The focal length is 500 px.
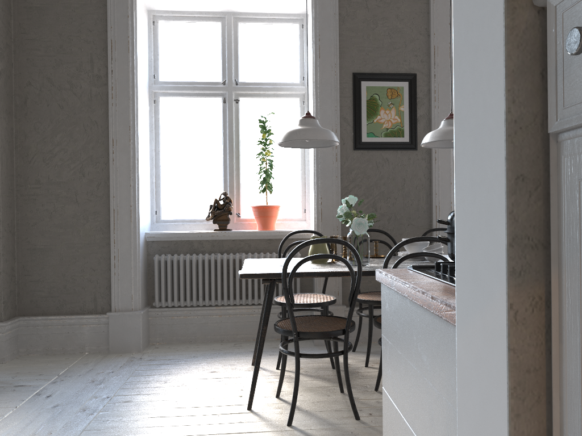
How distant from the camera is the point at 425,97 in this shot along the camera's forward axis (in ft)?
13.3

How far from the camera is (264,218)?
4.12m

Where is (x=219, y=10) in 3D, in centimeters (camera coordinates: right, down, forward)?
(-79, -175, 424)

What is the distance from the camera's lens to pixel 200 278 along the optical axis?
4019 mm

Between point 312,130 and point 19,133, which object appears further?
point 19,133

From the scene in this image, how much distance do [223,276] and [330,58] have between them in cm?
193

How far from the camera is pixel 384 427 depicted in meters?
1.52

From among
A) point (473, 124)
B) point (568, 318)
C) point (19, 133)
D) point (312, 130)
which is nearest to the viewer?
point (568, 318)

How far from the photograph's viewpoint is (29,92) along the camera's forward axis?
12.4ft

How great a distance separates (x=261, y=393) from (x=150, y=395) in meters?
0.63

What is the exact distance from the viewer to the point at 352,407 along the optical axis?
2515 millimetres

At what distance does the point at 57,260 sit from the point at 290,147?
2046mm

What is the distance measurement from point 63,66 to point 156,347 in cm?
227

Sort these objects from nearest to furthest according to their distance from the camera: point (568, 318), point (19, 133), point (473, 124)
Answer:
point (568, 318) → point (473, 124) → point (19, 133)

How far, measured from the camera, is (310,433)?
7.75 ft

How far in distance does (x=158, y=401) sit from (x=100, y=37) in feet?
8.92

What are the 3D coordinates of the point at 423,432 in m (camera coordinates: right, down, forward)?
(0.25, 0.48, 1.13)

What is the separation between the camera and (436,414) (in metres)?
1.05

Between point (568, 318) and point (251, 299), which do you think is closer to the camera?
point (568, 318)

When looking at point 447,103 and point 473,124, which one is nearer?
point 473,124

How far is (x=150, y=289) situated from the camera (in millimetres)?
4085

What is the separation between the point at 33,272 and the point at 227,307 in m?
1.48

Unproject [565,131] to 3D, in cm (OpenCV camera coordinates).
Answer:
(29, -10, 57)
